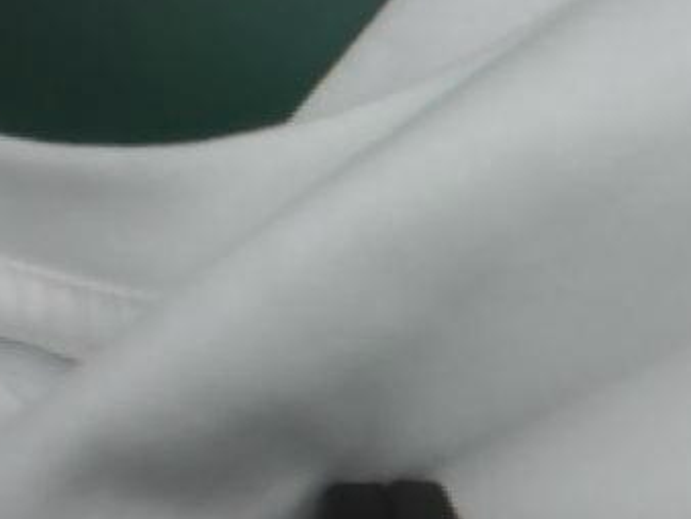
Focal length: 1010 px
How far is the point at (x=78, y=231) from where the picture was taken (inches)? Round it. Use a full sentence.
Answer: The point at (x=78, y=231) is at a depth of 5 inches.
The point at (x=536, y=362) is how far from the camera (inches)? Round it. Use a full sentence.
Answer: The distance from the camera to the point at (x=536, y=362) is 5 inches.
Give the depth of the point at (x=90, y=311) relative to the camera. Use inches. Round it. Use a full sentence.
Answer: The point at (x=90, y=311) lies at roughly 5 inches from the camera.
